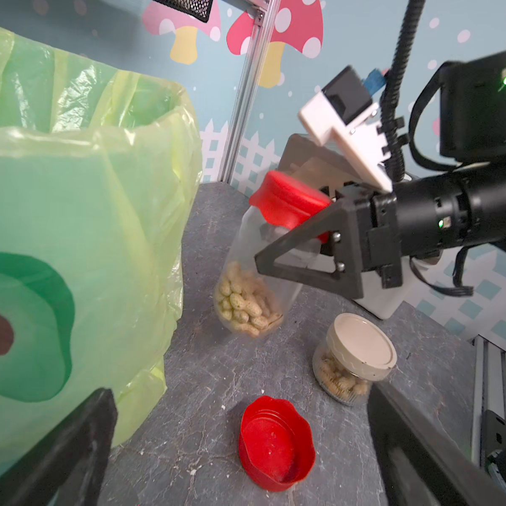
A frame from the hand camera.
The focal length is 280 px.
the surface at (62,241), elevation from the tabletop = 23.6 cm
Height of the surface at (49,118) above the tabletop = 21.4 cm
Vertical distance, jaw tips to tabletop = 19.9 cm
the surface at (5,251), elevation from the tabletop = 23.5 cm
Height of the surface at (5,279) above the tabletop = 22.6 cm
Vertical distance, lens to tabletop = 28.8 cm
